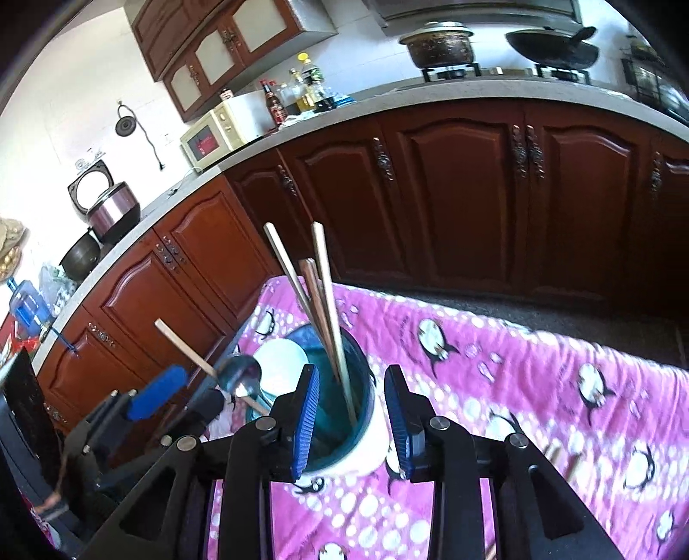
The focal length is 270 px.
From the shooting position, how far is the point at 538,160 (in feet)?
1.536

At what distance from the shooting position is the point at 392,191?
0.778m

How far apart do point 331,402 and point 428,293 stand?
89.4cm

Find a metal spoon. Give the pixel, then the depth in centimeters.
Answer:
[241, 373], 20.4 centimeters

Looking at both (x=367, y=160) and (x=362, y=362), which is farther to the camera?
(x=367, y=160)

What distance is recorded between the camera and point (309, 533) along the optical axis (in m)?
0.208

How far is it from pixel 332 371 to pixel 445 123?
0.665 metres

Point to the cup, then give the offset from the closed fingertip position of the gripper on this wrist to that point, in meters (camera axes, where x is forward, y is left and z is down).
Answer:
(368, 448), offset (0.063, -0.016, 0.078)

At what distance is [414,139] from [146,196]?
1457mm

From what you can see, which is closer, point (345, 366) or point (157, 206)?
point (345, 366)

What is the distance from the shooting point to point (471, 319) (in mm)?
272

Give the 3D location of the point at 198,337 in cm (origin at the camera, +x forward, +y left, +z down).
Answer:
(108.1, 68.3, 14.3)

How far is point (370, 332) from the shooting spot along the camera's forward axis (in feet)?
1.104

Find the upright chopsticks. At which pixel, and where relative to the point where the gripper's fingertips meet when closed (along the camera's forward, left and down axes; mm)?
[323,293], offset (65, 18, -46)

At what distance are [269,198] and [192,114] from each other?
0.966 metres

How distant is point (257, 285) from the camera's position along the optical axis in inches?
52.59

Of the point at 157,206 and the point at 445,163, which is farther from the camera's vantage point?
the point at 157,206

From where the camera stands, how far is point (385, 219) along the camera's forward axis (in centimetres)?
88.4

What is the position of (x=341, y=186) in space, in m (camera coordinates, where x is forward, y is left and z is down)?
(0.854, 0.020, -0.413)

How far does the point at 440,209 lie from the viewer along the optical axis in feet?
2.455
